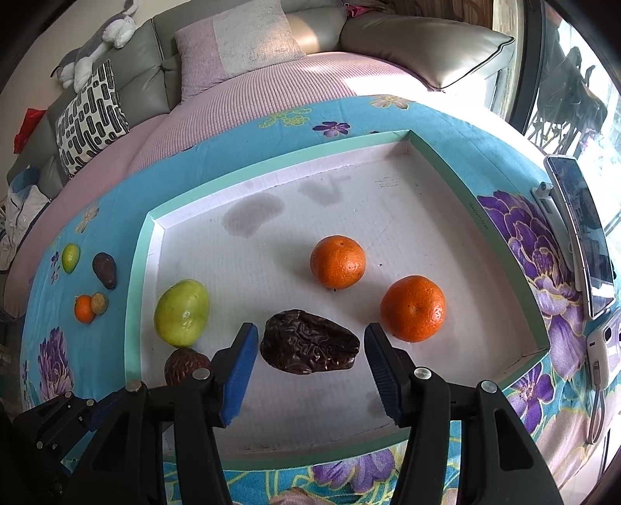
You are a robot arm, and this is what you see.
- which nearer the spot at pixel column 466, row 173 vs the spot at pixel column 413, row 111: The spot at pixel column 466, row 173
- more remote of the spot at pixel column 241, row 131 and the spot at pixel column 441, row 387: The spot at pixel column 241, row 131
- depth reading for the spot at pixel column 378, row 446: 94 millimetres
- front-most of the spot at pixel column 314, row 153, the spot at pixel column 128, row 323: The spot at pixel column 128, row 323
